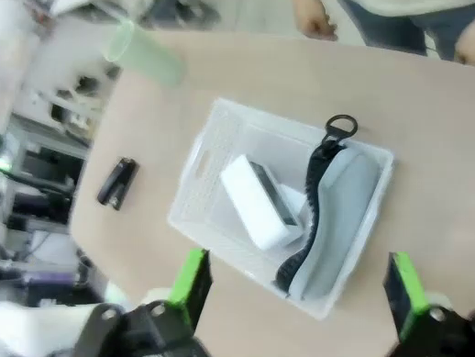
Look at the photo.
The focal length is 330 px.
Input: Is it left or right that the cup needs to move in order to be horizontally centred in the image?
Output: Right.
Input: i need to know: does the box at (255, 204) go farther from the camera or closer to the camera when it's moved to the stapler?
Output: Farther.
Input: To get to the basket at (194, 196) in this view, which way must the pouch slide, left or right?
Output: Left.
